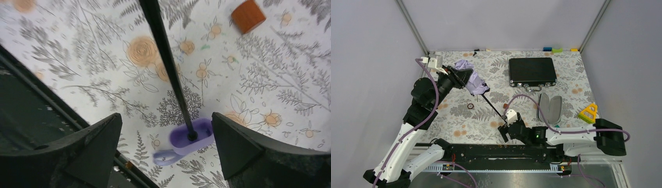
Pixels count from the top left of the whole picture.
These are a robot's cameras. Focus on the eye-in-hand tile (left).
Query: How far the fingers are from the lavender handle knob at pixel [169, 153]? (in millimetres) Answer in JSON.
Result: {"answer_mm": 76}
